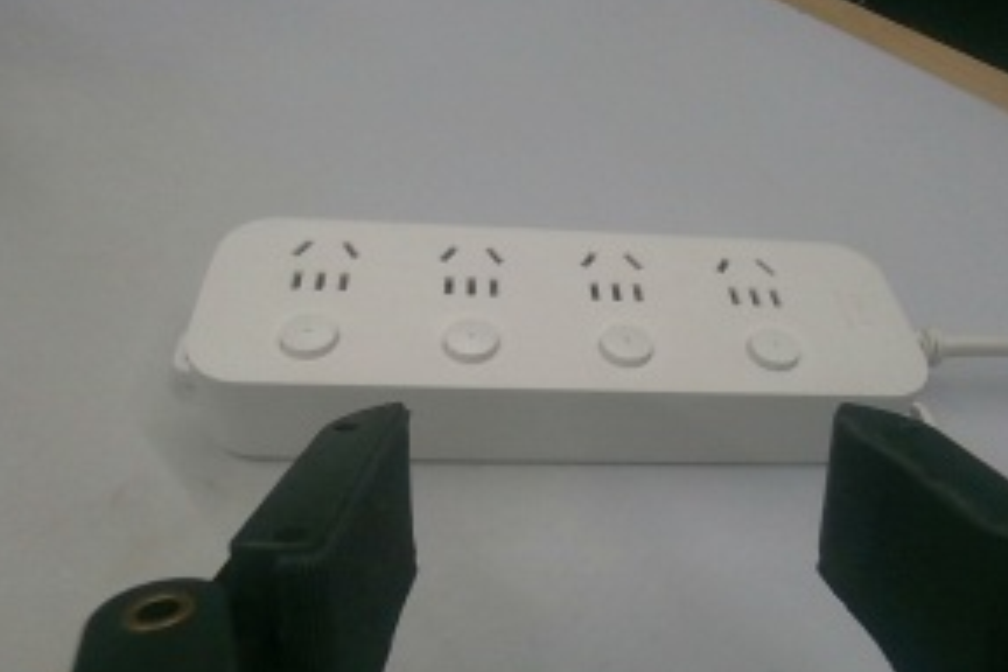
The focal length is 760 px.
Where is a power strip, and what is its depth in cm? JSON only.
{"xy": [568, 348], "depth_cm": 20.3}
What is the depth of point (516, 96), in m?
0.351
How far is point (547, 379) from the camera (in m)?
0.194
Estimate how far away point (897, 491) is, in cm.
8.5
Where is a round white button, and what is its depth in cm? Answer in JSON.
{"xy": [624, 344], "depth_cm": 20.4}
